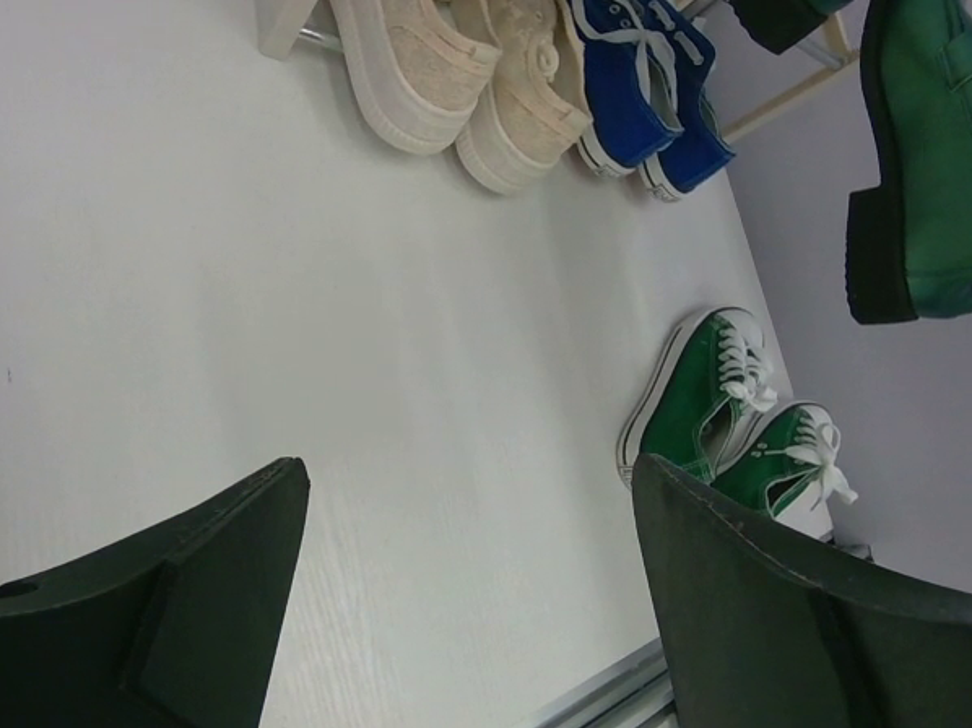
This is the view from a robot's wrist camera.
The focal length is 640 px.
am I lined up on the sneaker seen at (420, 73) to within 0.04 metres
a: Yes
b: No
-> b
How far to the left or right of where the gripper is pointing is the green dress shoe seen at (912, 239)?
a: right 0.296 metres
b: left 0.296 metres
-> a
How far in the gripper's pointing direction does the sneaker seen at (420, 73) lie beyond the fingertips?
a: 0.614 metres
b: 0.335 metres
c: 1.126 metres
d: 2.066 metres
-> b
